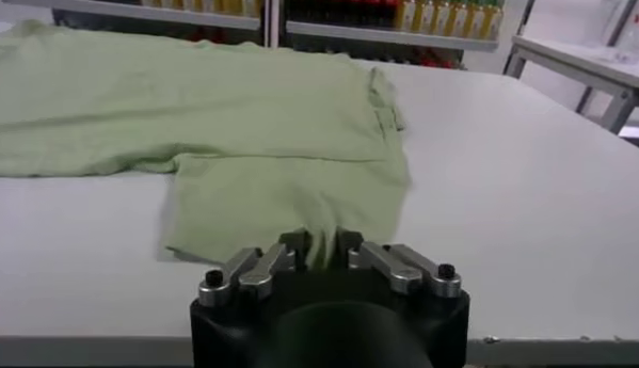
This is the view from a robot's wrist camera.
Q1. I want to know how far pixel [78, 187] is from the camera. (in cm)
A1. 31.2 cm.

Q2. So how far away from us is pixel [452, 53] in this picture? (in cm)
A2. 148.6 cm.

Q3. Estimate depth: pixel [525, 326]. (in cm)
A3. 23.3 cm.

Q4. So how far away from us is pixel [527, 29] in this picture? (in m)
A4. 1.381 m.

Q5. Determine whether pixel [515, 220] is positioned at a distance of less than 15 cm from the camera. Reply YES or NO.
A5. NO.

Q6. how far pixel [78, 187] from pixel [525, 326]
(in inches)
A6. 14.6 in.

